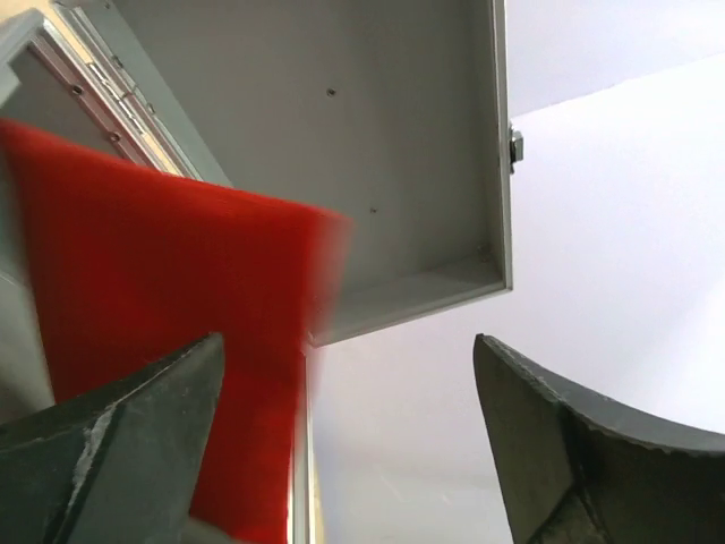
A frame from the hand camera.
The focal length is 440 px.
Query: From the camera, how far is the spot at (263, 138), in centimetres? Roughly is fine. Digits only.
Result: 24
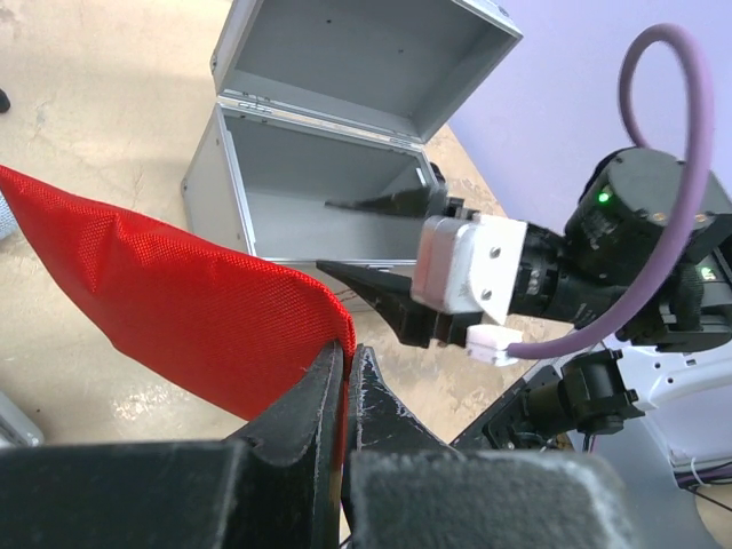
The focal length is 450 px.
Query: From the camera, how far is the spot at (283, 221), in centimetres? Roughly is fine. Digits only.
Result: 52
